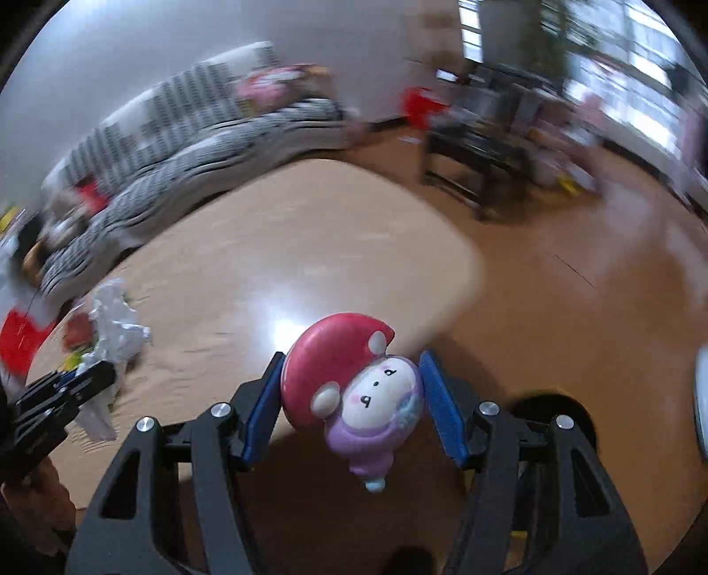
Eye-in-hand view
How far does the camera sit from the spot at [170, 409]?
A: 0.23 m
B: 0.07 m
C: 0.04 m
D: 0.13 m
A: 0.23 m
How far does the camera sit from the spot at [305, 395]?
A: 0.10 m
B: 0.18 m
A: 0.10 m
How far does the camera sit from the spot at [366, 184]?
A: 0.12 m
B: 0.44 m
C: 0.23 m
D: 0.06 m
B: 0.44 m
How far does the camera sit from the spot at [264, 323]?
A: 0.28 m
B: 0.50 m
A: 0.28 m
How far does the camera sit from the spot at [527, 292]?
A: 0.75 m
B: 1.61 m
A: 0.75 m
